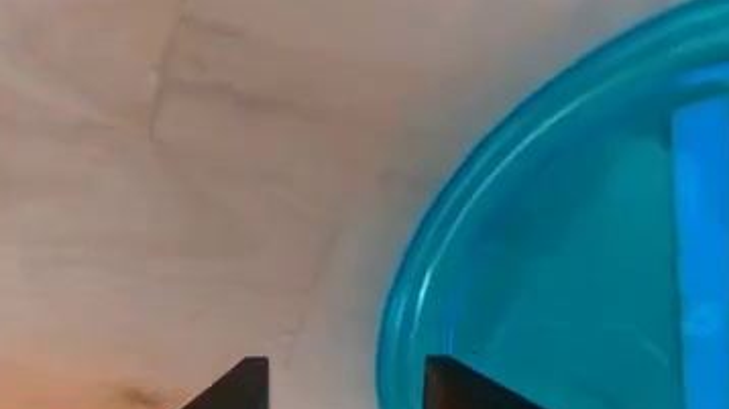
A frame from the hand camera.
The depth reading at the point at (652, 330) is 15 cm.
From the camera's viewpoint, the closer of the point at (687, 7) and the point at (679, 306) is the point at (687, 7).
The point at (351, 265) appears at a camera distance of 14 cm.
